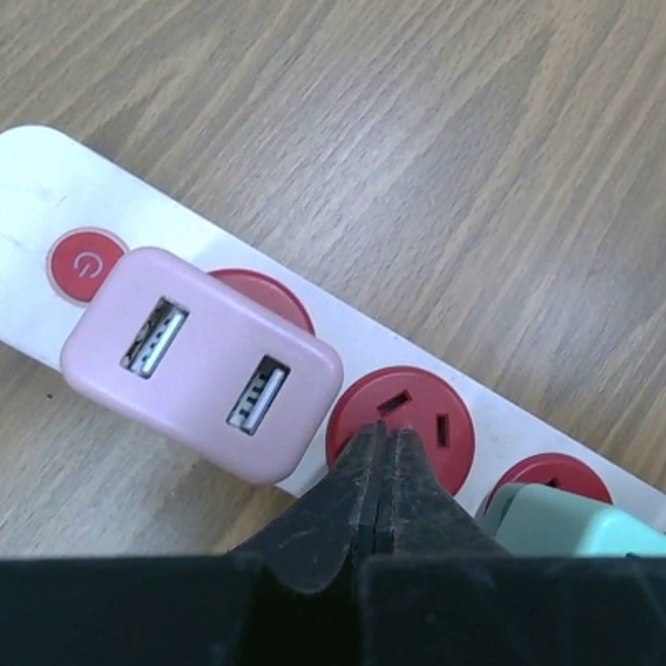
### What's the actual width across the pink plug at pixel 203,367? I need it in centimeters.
2.5 cm

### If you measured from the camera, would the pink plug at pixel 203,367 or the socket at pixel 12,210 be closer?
the pink plug

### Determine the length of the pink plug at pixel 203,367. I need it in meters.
0.039 m

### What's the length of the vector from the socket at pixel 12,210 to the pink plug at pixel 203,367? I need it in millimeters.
72 mm

